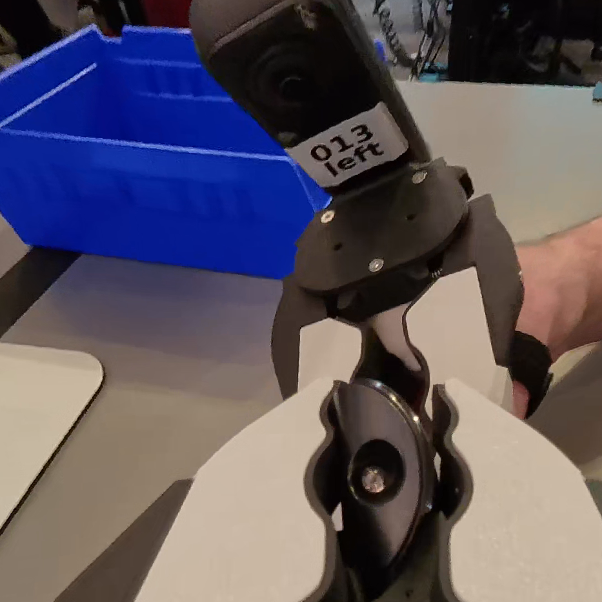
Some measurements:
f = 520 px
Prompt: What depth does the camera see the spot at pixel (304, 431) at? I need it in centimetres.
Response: Around 10.2 cm.

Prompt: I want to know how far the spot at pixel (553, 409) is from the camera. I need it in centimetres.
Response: Around 29.0 cm.

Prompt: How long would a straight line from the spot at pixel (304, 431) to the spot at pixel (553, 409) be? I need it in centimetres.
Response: Around 24.6 cm.

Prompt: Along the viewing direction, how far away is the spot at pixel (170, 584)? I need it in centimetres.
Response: Around 7.0 cm.

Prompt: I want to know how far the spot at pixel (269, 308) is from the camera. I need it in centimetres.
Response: Around 40.3 cm.

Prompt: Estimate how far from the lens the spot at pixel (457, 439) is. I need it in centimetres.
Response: Around 9.5 cm.

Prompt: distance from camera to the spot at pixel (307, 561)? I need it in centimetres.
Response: Around 7.0 cm.

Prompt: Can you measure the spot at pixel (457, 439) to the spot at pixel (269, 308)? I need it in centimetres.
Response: Around 31.3 cm.

